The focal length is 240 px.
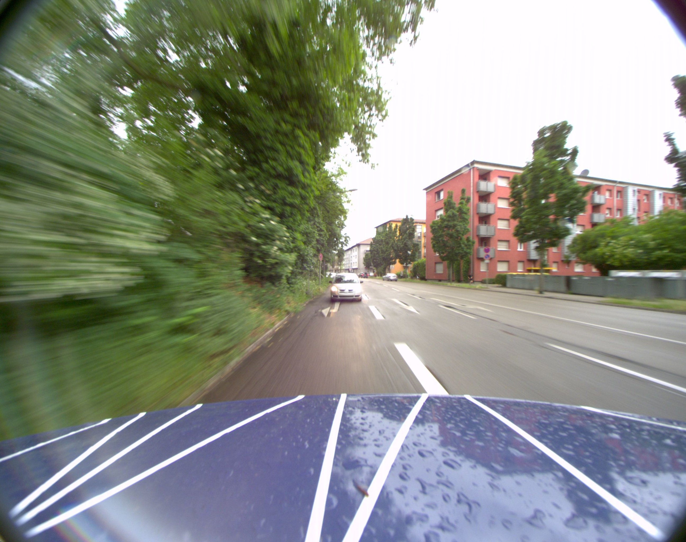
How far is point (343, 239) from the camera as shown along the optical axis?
136ft

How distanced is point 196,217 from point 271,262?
3.23 metres

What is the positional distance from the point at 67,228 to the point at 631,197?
58.5m

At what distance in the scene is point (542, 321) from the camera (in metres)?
8.17

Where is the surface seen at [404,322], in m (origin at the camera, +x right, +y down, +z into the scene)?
(2.09, 1.71, 8.43)

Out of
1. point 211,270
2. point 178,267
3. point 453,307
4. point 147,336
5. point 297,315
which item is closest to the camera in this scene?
point 147,336

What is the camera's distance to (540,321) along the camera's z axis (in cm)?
809

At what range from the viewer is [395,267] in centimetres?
6438

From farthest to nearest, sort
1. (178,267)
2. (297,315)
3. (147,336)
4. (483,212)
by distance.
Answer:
(483,212) > (297,315) > (178,267) > (147,336)

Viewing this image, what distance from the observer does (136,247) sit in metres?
2.31

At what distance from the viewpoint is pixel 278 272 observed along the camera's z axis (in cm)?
819

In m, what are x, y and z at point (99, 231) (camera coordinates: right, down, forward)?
(-1.99, -0.34, 1.96)

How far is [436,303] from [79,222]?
13.7m

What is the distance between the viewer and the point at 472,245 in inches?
1082

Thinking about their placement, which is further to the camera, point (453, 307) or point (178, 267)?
point (453, 307)

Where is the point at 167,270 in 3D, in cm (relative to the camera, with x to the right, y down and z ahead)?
(-237, -4, 322)

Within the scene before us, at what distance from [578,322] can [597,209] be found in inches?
1667

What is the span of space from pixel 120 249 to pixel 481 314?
35.8ft

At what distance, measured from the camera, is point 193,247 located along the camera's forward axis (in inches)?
197

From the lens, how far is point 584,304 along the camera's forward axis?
12.8m

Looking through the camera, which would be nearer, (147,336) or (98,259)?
(98,259)

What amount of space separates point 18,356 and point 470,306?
13.2 meters

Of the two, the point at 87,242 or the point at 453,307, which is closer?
the point at 87,242
